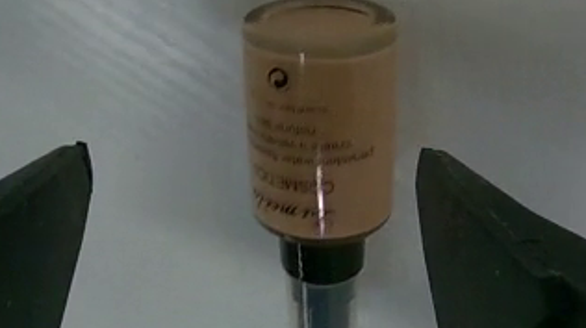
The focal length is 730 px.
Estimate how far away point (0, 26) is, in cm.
19.8
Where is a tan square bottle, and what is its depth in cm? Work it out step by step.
Position in the image: (321, 54)
Edge pixels: (251, 176), (392, 176)
Size in pixels = 392 - 251 = 141 px
Actual size: about 3.3 cm
Depth = focal length * actual size / size in pixels = 730 * 3.3 / 141 = 17.1 cm
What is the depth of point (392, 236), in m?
0.21
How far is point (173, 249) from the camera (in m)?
0.22
